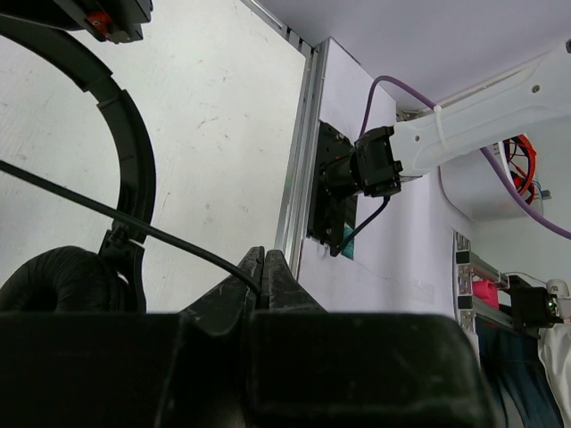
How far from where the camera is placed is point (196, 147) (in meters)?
0.417

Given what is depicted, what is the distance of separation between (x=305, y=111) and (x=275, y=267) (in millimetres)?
500

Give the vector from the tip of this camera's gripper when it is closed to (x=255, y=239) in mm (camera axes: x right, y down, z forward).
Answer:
(-24, 11, 298)

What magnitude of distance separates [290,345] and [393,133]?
44.3cm

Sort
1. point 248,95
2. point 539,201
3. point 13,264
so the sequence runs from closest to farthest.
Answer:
point 13,264
point 248,95
point 539,201

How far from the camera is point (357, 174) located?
19.85 inches

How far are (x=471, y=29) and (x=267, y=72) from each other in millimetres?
367

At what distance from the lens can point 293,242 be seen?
494mm

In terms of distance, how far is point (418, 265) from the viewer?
71.9 cm

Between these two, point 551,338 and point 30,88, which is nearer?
point 30,88

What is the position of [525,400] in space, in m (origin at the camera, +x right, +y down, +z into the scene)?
(0.626, 0.467, 0.881)

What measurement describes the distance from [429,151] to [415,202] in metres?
0.379

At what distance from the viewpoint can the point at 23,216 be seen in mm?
290

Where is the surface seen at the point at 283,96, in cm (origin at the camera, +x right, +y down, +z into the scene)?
(0.7, -18.6, 54.0)

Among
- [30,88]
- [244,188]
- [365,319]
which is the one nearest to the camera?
[365,319]

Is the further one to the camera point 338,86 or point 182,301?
point 338,86

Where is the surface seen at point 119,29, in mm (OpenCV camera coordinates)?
(-53, -62, 115)

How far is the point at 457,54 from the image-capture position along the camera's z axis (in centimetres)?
64.4

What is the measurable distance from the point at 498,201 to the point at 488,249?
71.2 centimetres

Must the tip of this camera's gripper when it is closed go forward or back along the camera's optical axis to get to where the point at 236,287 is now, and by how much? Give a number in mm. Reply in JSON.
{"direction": "back", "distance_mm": 51}

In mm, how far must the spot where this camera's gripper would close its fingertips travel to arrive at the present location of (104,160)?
264

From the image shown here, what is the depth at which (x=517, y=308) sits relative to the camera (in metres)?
0.958

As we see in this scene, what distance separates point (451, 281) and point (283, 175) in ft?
1.757

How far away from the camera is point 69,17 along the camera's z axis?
0.123 m

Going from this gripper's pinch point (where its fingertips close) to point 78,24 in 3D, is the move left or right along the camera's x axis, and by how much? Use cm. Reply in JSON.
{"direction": "left", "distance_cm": 5.9}

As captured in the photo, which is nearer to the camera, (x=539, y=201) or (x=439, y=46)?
(x=439, y=46)

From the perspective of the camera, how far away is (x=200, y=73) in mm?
443
